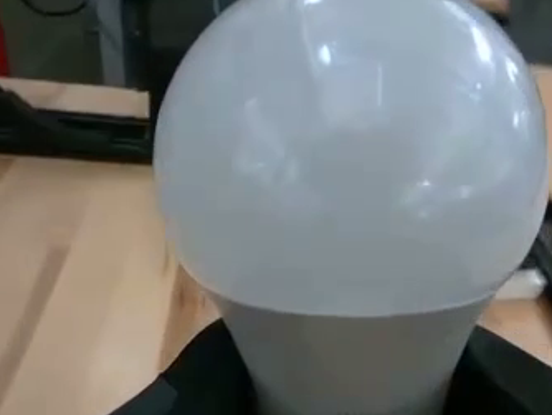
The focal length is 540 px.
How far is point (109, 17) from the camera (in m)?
1.941
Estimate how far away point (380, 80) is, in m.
0.062
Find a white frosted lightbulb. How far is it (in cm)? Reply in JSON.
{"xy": [352, 146], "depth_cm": 6.2}
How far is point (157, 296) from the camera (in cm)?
42.9
